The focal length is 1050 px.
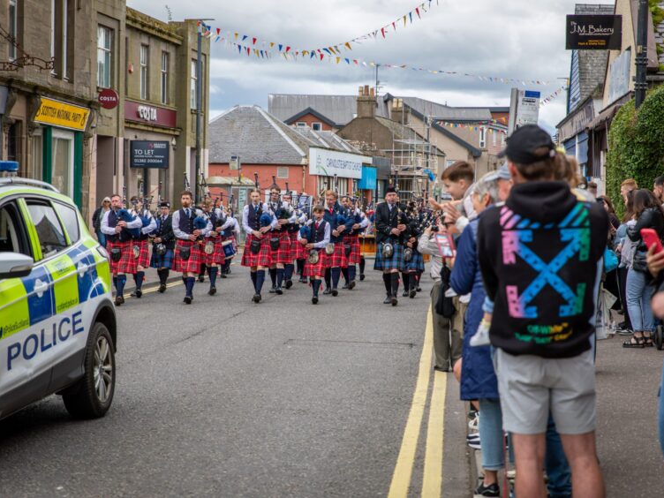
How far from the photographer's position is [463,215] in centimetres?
567

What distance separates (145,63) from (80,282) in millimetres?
31726

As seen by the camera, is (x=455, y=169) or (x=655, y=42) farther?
(x=655, y=42)

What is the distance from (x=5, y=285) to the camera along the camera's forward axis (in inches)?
255

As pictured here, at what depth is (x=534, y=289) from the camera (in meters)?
4.17

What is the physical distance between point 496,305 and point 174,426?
13.0ft

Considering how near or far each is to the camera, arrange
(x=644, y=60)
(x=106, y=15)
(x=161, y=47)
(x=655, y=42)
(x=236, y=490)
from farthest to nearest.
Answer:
(x=161, y=47) → (x=106, y=15) → (x=655, y=42) → (x=644, y=60) → (x=236, y=490)

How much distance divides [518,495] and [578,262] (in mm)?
1022

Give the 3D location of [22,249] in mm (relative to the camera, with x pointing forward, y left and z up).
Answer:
(7098, 2089, -3)

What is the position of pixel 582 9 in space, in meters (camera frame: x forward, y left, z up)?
(39.14, -9.31, 8.92)

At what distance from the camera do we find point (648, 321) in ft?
39.3

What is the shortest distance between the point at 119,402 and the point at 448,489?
139 inches

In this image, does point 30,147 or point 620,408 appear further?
point 30,147

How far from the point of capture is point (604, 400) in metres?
8.60

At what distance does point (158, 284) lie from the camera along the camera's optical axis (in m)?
21.4

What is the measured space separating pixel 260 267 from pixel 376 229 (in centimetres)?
216

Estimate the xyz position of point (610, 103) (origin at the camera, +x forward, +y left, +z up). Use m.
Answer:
(28.23, -7.47, 3.90)

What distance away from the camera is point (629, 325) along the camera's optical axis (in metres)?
13.8

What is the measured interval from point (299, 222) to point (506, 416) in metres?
17.3

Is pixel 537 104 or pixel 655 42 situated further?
pixel 655 42

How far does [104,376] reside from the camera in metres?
8.11

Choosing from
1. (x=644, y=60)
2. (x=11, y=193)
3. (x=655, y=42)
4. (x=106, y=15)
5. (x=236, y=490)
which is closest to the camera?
(x=236, y=490)

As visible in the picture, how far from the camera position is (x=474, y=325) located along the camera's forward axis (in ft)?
17.5
